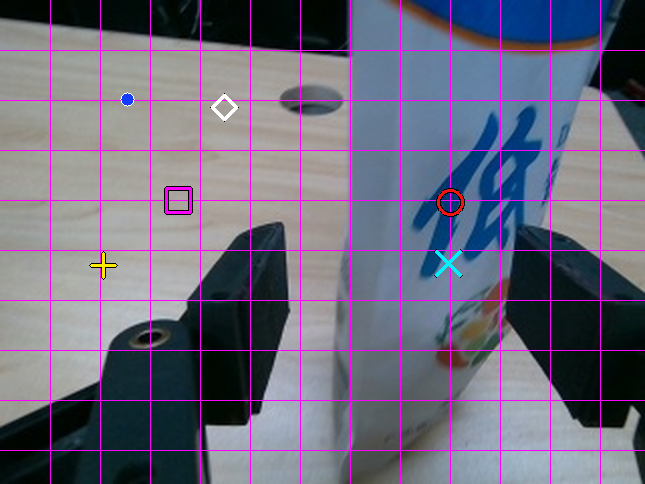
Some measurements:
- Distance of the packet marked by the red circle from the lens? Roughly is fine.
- around 4 inches
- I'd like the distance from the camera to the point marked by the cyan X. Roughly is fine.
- around 4 inches
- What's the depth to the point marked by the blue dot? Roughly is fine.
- around 13 inches
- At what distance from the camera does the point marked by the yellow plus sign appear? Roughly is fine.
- around 9 inches
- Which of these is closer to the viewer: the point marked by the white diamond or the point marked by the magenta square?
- the point marked by the magenta square
